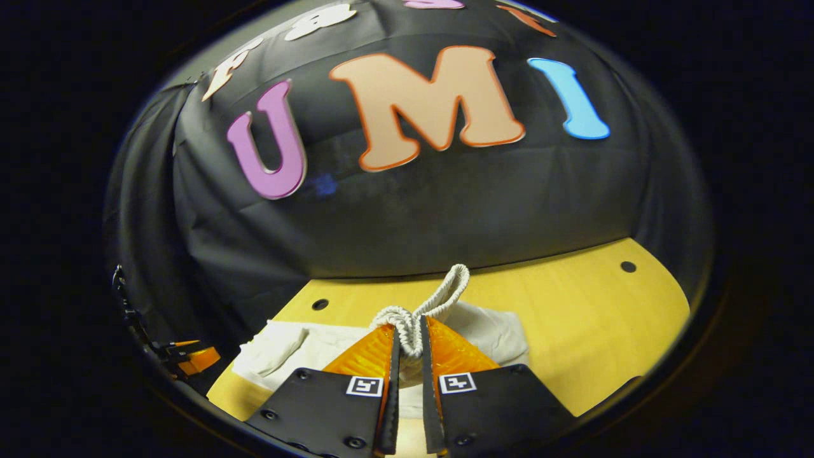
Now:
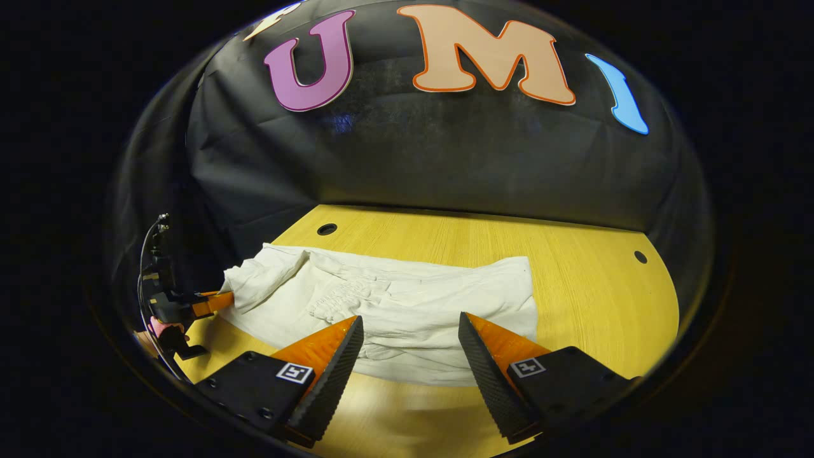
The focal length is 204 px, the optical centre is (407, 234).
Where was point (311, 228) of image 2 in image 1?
[306, 304]
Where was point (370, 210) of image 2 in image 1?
[357, 281]
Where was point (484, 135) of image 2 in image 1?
[440, 201]
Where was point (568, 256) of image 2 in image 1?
[548, 294]
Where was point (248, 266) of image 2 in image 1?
[259, 340]
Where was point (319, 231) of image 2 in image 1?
[313, 307]
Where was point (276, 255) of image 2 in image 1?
[280, 330]
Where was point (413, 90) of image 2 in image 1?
[364, 171]
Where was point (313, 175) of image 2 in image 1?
[299, 255]
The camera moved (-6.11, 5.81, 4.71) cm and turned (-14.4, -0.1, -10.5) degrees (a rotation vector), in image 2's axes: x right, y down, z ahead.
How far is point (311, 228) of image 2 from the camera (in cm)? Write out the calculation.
Match in image 1: (306, 304)
Lens distortion: too large to triangulate
Depth ≈ 51.8 cm
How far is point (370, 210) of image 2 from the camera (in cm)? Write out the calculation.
Match in image 1: (357, 281)
Lens distortion: too large to triangulate
Depth ≈ 57.7 cm
